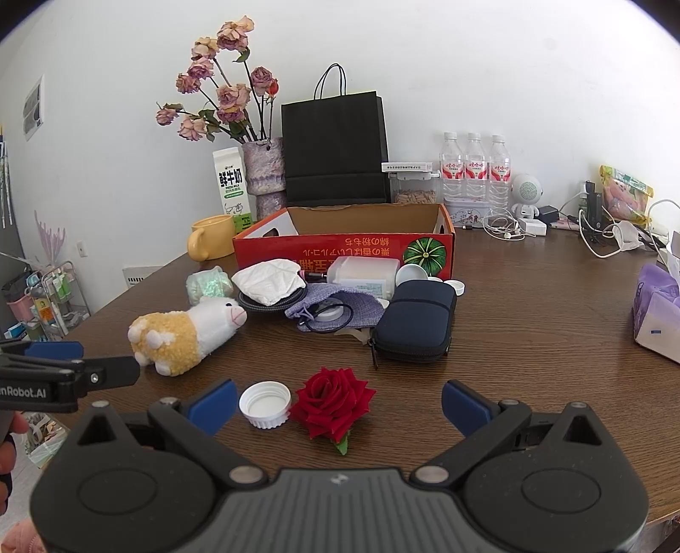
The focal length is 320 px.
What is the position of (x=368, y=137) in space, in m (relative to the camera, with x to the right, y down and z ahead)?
(0.064, -0.393, 0.656)

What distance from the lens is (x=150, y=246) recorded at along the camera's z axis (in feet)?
3.701

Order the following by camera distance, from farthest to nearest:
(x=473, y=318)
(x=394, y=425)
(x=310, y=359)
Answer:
(x=473, y=318) → (x=310, y=359) → (x=394, y=425)

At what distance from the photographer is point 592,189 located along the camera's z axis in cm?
61.1

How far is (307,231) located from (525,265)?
0.445 meters

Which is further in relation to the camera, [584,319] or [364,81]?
[364,81]

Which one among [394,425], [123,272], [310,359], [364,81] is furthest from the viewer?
[123,272]

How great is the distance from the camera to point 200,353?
0.966 feet

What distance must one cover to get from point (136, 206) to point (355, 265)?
113.5 centimetres

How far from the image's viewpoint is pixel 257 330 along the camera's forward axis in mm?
361

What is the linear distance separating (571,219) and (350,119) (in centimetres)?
63.4

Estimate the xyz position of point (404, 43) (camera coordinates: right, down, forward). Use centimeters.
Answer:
(16.7, -68.8, 59.9)

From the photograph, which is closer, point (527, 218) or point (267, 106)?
point (527, 218)

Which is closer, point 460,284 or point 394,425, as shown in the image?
point 394,425

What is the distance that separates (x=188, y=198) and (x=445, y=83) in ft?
2.952

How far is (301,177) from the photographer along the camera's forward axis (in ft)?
2.461

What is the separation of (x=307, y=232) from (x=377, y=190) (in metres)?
0.201

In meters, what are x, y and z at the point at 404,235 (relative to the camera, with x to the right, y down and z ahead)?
(0.083, -0.094, 0.404)

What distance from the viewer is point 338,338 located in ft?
1.088

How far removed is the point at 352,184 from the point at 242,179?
28.7 centimetres

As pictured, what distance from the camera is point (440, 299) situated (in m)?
0.328

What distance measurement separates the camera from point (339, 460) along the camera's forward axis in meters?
0.200

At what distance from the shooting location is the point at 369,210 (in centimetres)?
61.7
